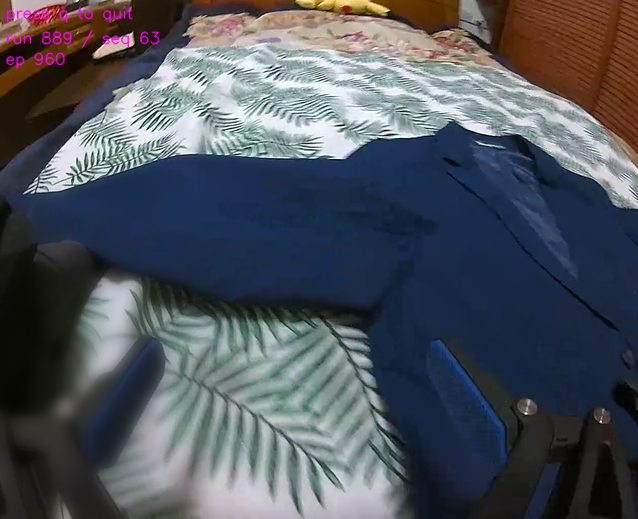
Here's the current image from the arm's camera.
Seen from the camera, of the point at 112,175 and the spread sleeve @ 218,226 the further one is the point at 112,175.
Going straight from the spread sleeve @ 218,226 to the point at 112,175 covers 145 mm.
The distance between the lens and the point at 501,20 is 1026 mm.
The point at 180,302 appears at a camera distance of 187 mm.
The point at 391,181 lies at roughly 271 mm from the camera.
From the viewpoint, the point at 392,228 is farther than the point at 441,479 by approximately 101 mm.
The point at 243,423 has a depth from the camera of 142 mm.
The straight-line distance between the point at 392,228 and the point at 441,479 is 169 mm.
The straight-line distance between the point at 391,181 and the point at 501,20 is 1599 mm.
